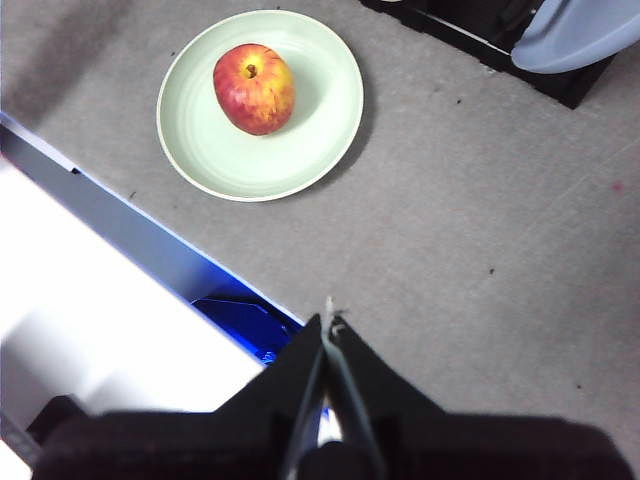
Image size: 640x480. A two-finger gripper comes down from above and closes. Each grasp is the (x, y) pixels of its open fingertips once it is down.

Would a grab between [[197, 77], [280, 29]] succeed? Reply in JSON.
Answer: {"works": false, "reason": "slips"}

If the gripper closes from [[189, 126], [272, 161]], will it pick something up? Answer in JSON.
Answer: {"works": false, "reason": "misses"}

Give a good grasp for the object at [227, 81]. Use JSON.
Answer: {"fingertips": [[213, 114], [302, 72]]}

